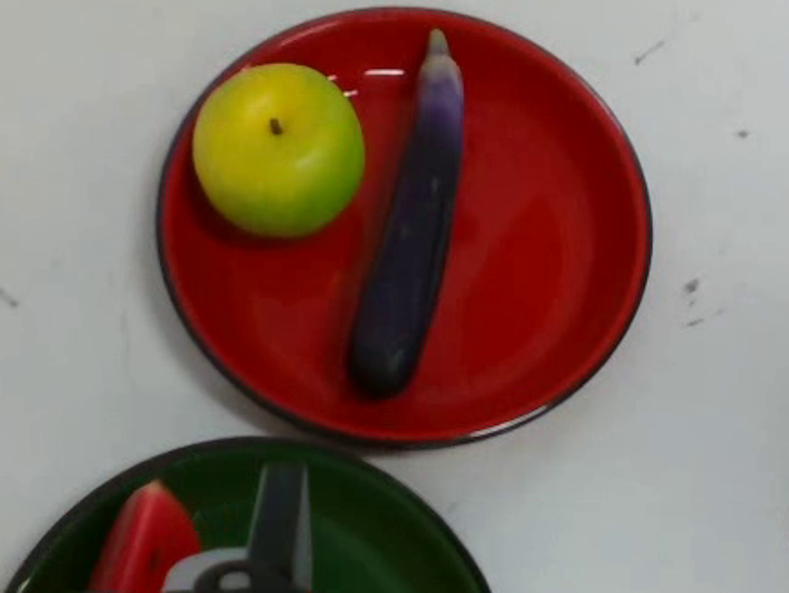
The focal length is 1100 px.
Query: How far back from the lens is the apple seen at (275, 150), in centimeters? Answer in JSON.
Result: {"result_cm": 50.4}
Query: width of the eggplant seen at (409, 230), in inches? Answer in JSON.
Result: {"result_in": 1.2}
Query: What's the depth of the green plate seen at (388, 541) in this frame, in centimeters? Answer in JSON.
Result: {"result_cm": 47.0}
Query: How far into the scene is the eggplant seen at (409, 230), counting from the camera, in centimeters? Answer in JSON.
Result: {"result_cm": 50.9}
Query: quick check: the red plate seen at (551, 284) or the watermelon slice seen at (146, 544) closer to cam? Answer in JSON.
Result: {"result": "watermelon slice"}
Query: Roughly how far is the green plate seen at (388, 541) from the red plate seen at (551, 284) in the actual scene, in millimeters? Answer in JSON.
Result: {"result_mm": 156}
